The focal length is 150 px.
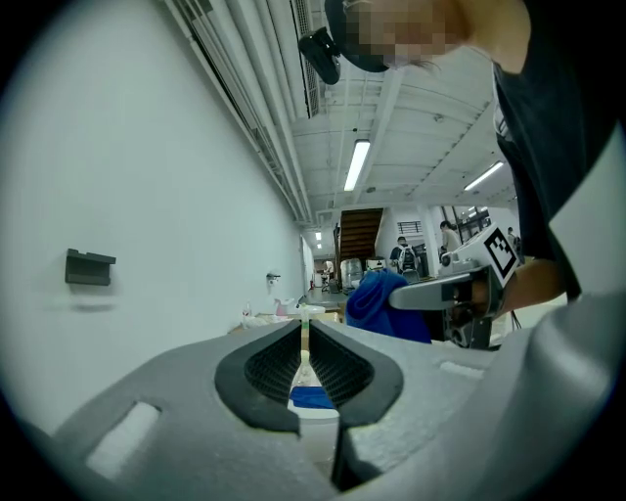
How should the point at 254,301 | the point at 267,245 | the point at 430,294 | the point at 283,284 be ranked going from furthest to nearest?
the point at 283,284, the point at 267,245, the point at 254,301, the point at 430,294

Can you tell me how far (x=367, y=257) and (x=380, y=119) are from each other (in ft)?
13.29

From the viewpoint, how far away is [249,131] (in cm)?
138.1

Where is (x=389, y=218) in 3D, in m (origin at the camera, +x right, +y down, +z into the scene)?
(2.301, -0.832, 3.860)

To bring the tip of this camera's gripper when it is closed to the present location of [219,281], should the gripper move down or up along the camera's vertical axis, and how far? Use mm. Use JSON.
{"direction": "down", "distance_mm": 184}

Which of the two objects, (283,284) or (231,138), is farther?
(283,284)

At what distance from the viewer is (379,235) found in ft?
15.02

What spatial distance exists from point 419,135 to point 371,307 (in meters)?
2.89

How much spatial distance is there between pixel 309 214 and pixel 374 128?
2.44 metres

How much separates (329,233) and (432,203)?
3312 millimetres

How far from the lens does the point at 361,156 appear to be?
1.77 m

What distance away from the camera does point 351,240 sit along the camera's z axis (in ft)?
15.05

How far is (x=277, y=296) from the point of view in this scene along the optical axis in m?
2.09

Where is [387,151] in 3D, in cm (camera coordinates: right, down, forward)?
(133.7, -164.2, 206.7)

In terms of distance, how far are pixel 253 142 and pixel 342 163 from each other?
1603mm

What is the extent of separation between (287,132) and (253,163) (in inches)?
22.95

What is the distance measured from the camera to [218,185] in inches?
39.39

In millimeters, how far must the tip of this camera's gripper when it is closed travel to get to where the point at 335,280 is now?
5048

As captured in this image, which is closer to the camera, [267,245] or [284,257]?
[267,245]

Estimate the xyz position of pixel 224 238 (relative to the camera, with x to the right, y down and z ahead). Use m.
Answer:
(-0.655, -0.075, 1.056)

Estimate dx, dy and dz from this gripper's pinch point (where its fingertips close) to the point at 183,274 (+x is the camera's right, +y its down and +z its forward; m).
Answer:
(-0.676, 0.089, 0.532)

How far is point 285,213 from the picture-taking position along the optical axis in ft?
10.17

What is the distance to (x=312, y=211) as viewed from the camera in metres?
3.92

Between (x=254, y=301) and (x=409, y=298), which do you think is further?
(x=254, y=301)

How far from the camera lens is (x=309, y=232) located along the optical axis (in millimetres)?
4598

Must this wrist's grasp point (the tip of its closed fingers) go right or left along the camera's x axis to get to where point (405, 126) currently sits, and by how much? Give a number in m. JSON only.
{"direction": "right", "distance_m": 1.385}

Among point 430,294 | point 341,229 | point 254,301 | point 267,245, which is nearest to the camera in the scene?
point 430,294
